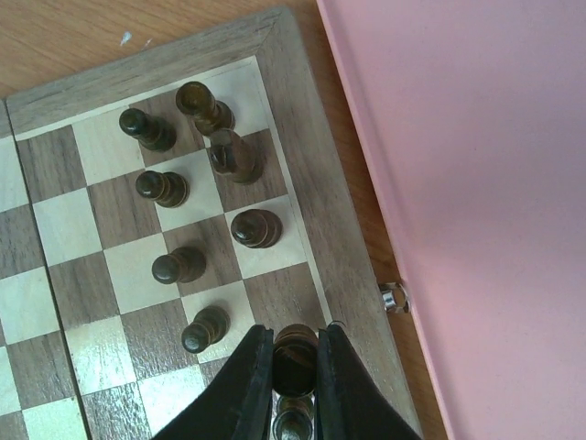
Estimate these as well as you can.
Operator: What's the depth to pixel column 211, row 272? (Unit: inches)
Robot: About 6.3 in.
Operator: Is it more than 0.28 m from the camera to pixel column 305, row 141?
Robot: No.
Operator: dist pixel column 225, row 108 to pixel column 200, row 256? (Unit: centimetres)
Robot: About 6.5 cm.
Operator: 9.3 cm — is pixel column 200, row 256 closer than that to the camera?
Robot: No.
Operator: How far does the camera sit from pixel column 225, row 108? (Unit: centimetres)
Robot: About 15.3 cm.
